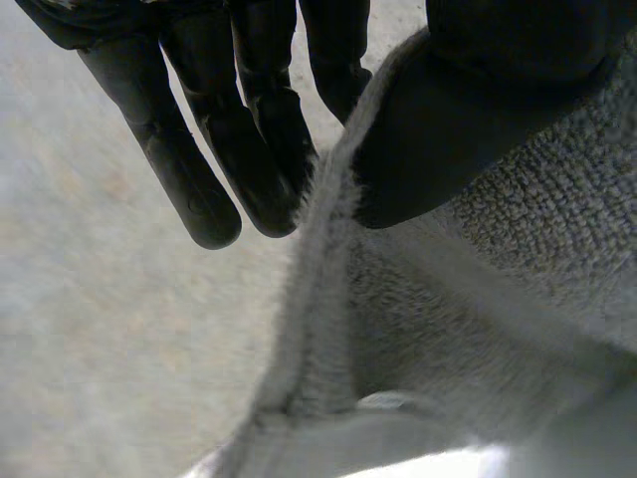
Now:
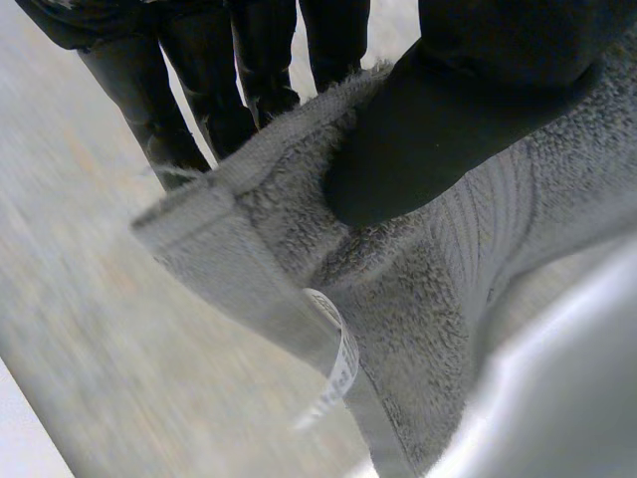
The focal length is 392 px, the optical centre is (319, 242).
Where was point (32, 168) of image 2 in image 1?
out of view
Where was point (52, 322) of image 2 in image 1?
out of view
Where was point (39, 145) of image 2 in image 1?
out of view
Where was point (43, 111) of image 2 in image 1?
out of view
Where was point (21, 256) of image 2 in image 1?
out of view
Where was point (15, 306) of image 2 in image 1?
out of view
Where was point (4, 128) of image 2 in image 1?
out of view
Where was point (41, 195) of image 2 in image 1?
out of view
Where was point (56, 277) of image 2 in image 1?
out of view
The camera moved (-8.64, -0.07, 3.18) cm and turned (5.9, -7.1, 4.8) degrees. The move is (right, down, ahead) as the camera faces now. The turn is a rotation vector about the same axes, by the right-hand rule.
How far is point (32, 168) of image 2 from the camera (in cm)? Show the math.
In image 1: out of view, so can't triangulate
Estimated depth: about 51.5 cm
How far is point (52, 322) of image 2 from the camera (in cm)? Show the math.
In image 1: out of view, so can't triangulate
Estimated depth: about 48.7 cm
